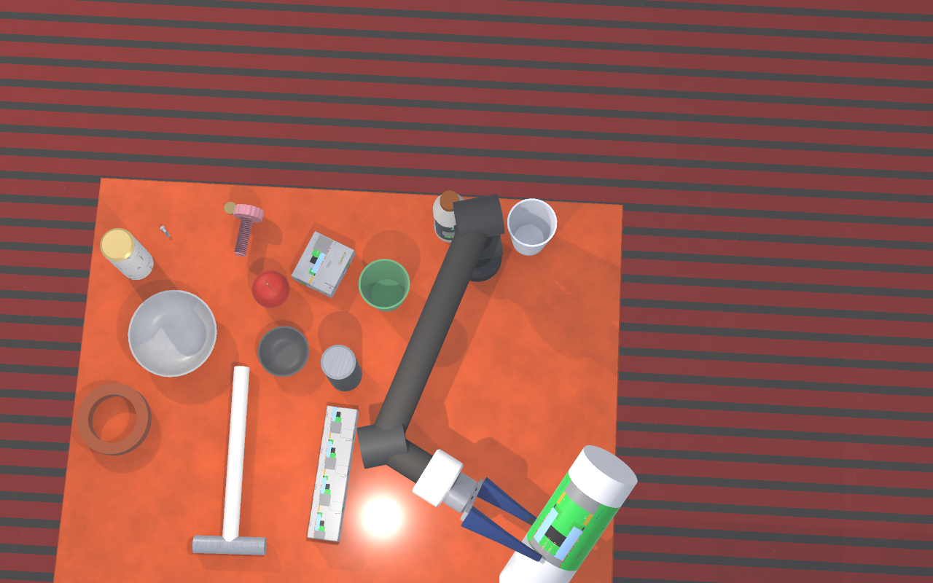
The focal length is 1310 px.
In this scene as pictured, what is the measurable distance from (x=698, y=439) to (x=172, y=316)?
1222 millimetres

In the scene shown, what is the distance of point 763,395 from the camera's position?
282.8cm

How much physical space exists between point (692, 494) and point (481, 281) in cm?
90.7

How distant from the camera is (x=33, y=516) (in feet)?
9.079

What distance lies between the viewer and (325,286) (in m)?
2.105

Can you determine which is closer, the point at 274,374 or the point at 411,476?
the point at 411,476

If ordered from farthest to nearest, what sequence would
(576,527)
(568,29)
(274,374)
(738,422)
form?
(568,29)
(738,422)
(274,374)
(576,527)

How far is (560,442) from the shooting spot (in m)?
2.079

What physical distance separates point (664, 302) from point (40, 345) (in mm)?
1358

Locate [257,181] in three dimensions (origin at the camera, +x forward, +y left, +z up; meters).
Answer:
(2.928, 0.465, 0.244)

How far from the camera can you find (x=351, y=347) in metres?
2.111

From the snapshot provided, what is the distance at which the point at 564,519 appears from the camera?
1819 mm

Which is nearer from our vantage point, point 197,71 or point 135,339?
point 135,339

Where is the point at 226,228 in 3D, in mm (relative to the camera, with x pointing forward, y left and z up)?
(2153, 393, 103)

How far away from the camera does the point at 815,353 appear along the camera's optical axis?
2.848m

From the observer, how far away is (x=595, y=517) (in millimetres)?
1811

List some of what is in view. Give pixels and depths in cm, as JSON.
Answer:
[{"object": "cup", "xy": [384, 284], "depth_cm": 213.0}, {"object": "hammer", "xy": [234, 482], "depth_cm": 203.9}]

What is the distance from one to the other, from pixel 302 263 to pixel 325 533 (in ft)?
1.414
